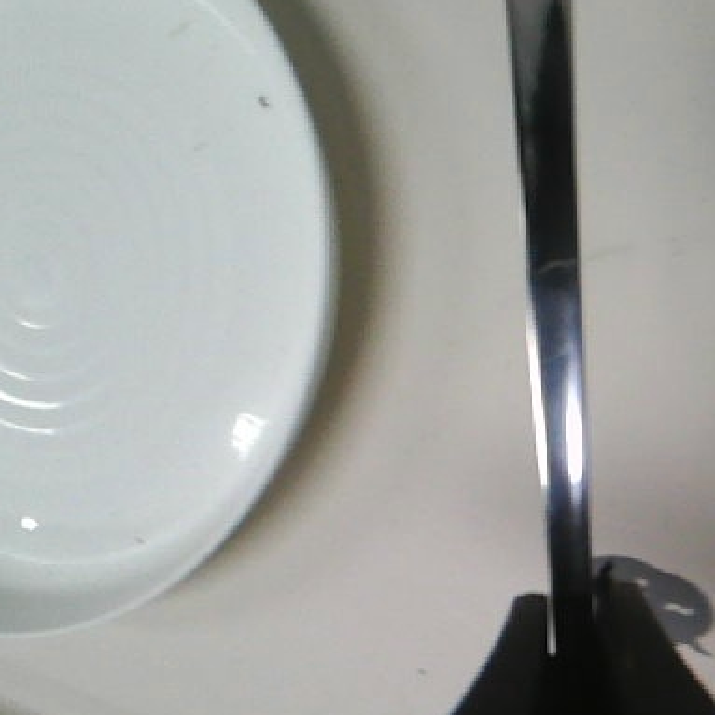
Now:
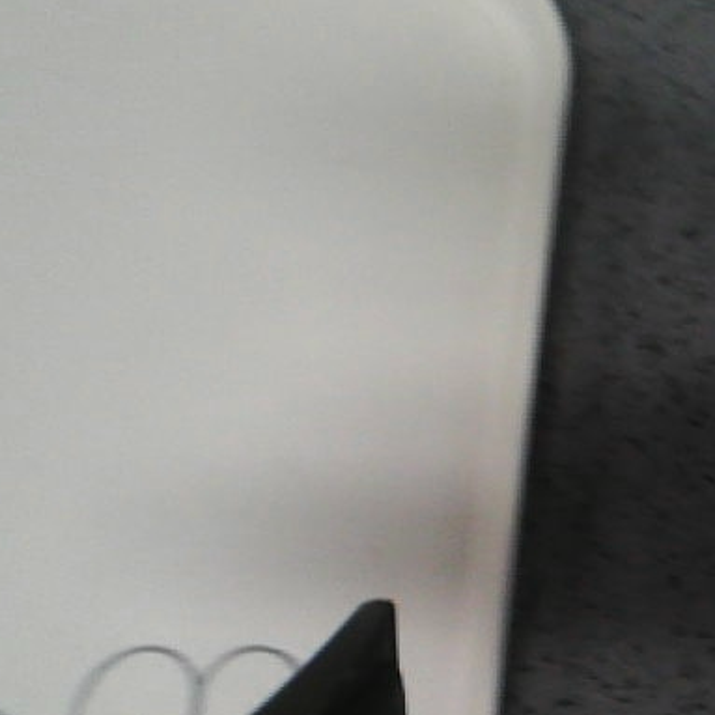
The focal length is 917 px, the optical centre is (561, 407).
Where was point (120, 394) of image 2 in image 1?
out of view
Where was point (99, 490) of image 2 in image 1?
out of view
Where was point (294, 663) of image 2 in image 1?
out of view
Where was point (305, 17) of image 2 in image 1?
out of view
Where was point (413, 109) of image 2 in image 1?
out of view
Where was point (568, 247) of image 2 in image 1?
out of view
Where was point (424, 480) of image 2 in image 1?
out of view
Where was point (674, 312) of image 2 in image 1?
out of view
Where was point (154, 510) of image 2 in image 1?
out of view
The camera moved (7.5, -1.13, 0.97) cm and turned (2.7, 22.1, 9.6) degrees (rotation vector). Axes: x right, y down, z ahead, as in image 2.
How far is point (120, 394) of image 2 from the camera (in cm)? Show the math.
Match in image 1: out of view, so can't triangulate
Depth ≈ 19.6 cm
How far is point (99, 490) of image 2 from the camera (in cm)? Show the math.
Match in image 1: out of view, so can't triangulate
Depth ≈ 19.5 cm
